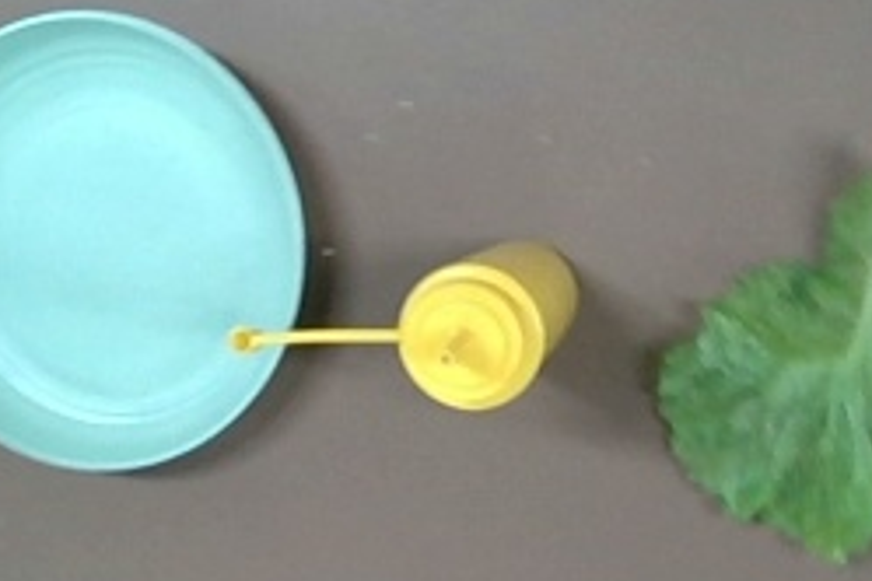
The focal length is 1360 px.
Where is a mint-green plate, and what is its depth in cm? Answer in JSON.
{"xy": [92, 211], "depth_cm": 60.4}
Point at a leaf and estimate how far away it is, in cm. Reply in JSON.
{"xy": [814, 393], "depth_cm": 53.5}
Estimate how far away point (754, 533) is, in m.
0.569
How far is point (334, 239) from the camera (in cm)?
58.8
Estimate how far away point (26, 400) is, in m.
0.617
